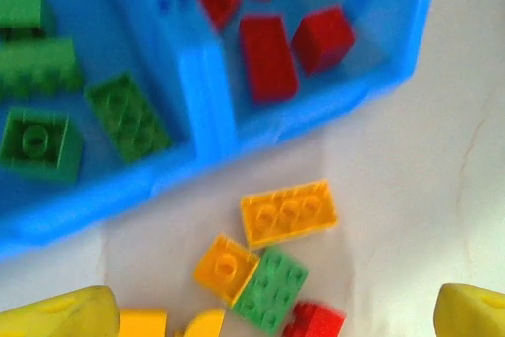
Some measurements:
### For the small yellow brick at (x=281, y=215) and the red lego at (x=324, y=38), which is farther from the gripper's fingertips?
the red lego

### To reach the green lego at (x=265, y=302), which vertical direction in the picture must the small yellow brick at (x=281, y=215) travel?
down

